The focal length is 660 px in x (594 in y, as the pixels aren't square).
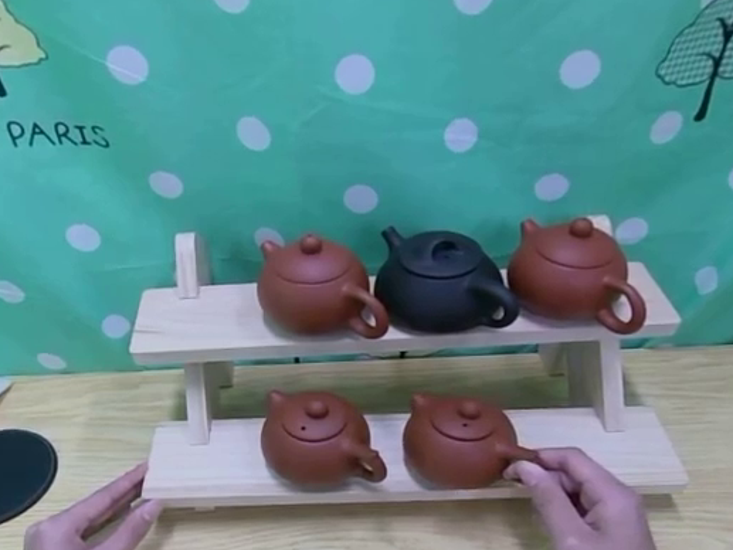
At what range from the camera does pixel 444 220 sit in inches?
22.13

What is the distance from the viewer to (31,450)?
53.9 centimetres

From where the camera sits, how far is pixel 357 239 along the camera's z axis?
1.829ft

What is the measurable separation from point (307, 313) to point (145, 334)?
0.12 m

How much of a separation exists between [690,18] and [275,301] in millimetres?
338

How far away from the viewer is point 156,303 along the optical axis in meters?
0.50

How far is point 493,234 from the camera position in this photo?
0.58 metres

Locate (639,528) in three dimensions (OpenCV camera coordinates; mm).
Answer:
(160, 164, 381)

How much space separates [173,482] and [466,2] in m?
0.41

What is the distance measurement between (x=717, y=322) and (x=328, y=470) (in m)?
0.42

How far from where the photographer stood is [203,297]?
0.51 meters

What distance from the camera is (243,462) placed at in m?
0.47

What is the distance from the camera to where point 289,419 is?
0.45 m

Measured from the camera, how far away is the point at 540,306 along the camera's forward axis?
47.3cm

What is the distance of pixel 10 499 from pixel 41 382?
0.15m

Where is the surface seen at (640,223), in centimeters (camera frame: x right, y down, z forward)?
(23.1, -4.6, 59.7)

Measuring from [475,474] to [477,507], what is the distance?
0.07 metres

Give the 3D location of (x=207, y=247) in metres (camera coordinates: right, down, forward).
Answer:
(-0.140, -0.026, 0.580)
